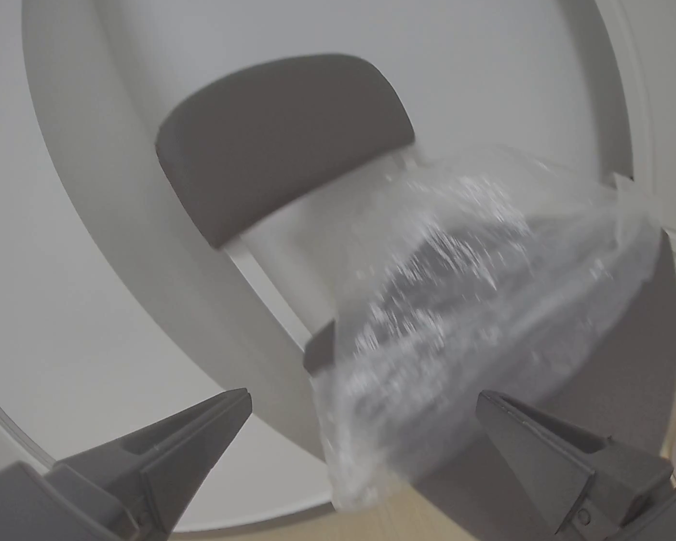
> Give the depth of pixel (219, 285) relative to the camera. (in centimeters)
40 cm
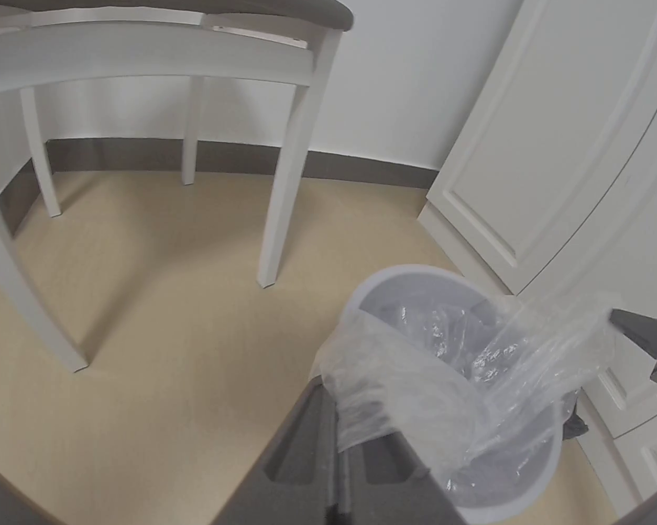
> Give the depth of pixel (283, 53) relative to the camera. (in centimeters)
21 cm
